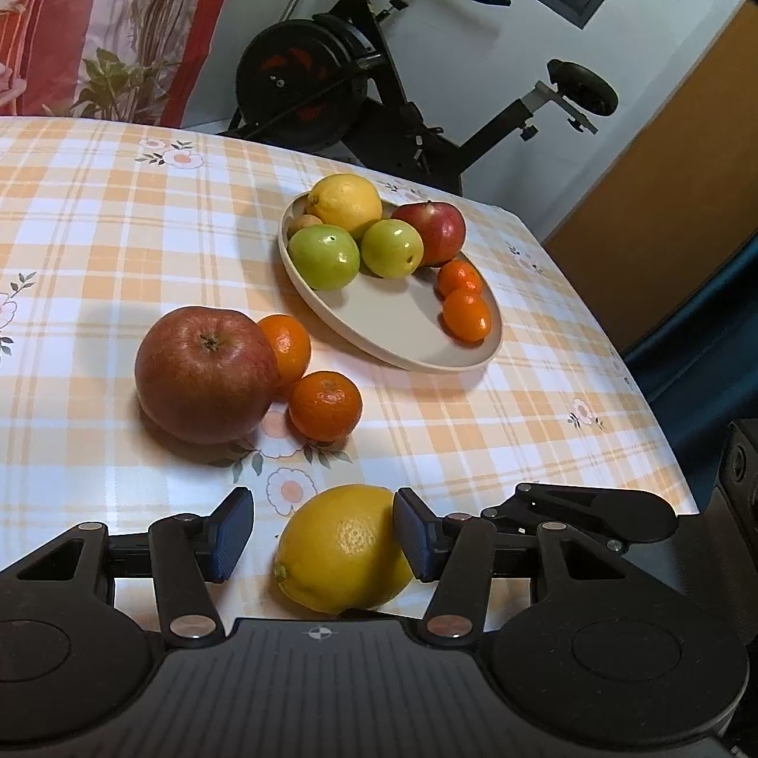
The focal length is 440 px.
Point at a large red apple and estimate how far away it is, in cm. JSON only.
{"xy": [205, 373], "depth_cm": 17.0}
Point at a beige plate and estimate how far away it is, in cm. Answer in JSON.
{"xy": [388, 327], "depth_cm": 30.6}
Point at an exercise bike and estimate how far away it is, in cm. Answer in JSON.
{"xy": [330, 76], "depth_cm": 102.5}
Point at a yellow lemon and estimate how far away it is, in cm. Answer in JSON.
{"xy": [342, 547], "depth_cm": 14.5}
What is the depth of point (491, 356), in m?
0.298
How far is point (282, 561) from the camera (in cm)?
15.1
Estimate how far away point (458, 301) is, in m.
0.321
